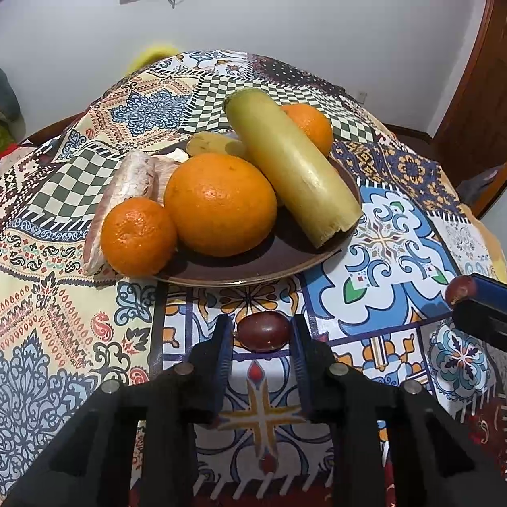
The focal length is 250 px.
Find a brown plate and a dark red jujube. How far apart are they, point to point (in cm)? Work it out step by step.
Brown plate: at (246, 274), depth ≈ 12.2 cm
Dark red jujube: at (263, 331), depth ≈ 11.4 cm
Gap across the image ≈ 2.8 cm
Depth gap = 12.2 - 11.4 = 0.8 cm
Distance = √(gap across the image² + depth gap²) = √(2.8² + 0.8²) = 2.9 cm
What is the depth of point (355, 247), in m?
0.159
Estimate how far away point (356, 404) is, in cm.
6.0
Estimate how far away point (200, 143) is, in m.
0.187
